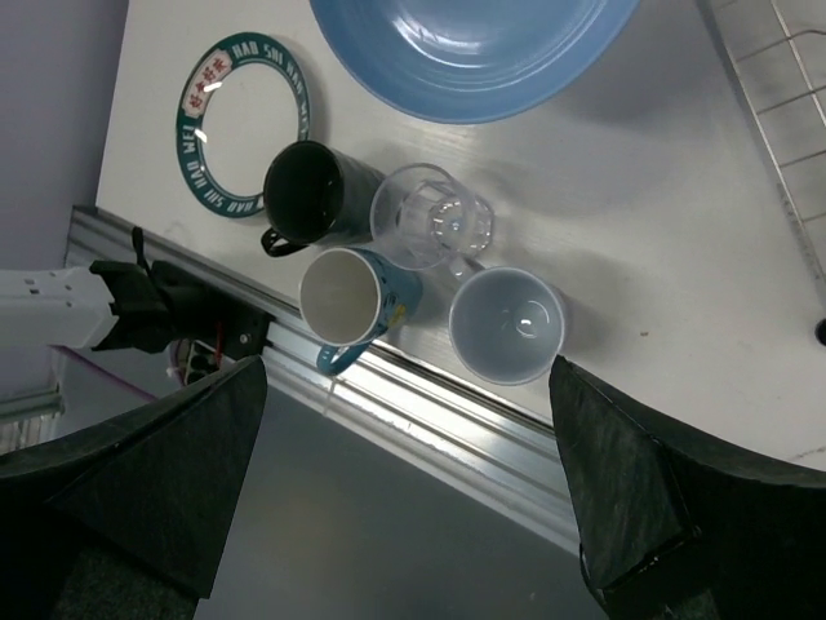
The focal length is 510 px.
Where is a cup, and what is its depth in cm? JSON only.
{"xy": [354, 296], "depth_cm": 44.8}
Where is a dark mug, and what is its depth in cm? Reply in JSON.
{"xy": [319, 193], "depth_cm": 48.9}
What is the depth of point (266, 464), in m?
0.596
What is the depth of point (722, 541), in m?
0.062
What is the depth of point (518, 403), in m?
0.462
